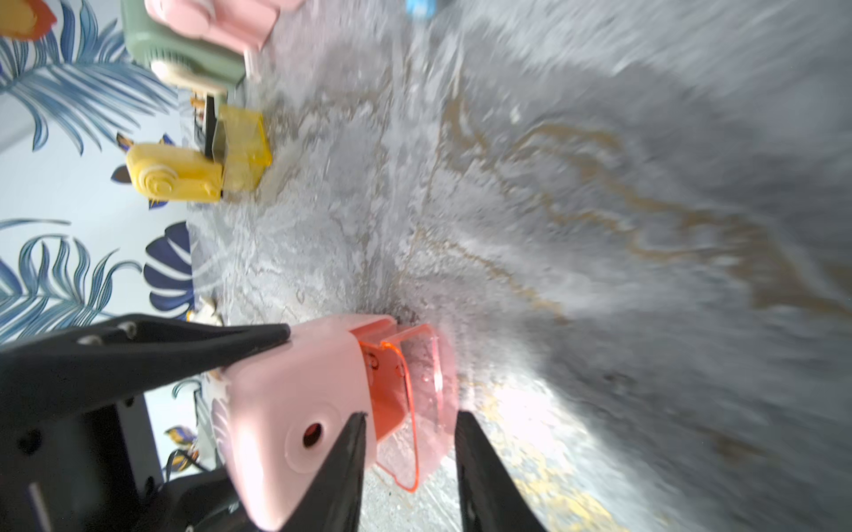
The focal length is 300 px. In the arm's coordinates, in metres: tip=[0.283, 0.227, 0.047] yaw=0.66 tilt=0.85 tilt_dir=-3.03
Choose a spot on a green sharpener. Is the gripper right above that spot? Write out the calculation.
Green sharpener: pixel (185, 50)
Spot straight below the gripper: (483, 386)
Error right in the picture: about -0.255 m
Error up in the picture: about 0.203 m
Picture right, in the arm's axes = (cos(yaw), sin(yaw)) = (cos(0.66), sin(0.66)) = (0.790, 0.613)
Picture up, in the arm's axes = (-sin(yaw), cos(yaw)) = (-0.613, 0.790)
Move = error right * picture right + error up * picture up = -0.255 * (0.790, 0.613) + 0.203 * (-0.613, 0.790) = (-0.326, 0.004) m
New position = tip + move = (0.283, 0.227) + (-0.326, 0.004) = (-0.043, 0.231) m
Distance to move = sqrt((-0.326)^2 + 0.004^2) = 0.326 m
Lined up (within 0.02 m)? 0.326 >= 0.02, so no
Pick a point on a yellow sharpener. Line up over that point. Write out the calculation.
Yellow sharpener: pixel (185, 174)
Spot straight below the gripper: (483, 386)
Error right in the picture: about -0.361 m
Error up in the picture: about 0.124 m
Picture right, in the arm's axes = (cos(yaw), sin(yaw)) = (cos(0.66), sin(0.66)) = (0.790, 0.613)
Picture up, in the arm's axes = (-sin(yaw), cos(yaw)) = (-0.613, 0.790)
Move = error right * picture right + error up * picture up = -0.361 * (0.790, 0.613) + 0.124 * (-0.613, 0.790) = (-0.361, -0.123) m
New position = tip + move = (0.283, 0.227) + (-0.361, -0.123) = (-0.078, 0.104) m
Distance to move = sqrt((-0.361)^2 + (-0.123)^2) = 0.381 m
Lined up before the move (within 0.02 m)? 0.381 >= 0.02, so no
